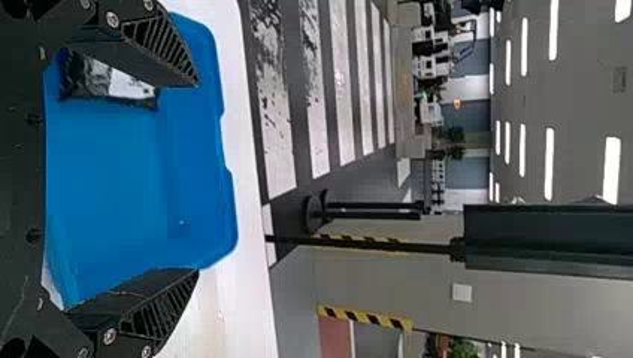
depth of pixel (500, 319): 2.24 m
depth of pixel (594, 91): 3.86 m
depth of pixel (127, 261): 0.39 m
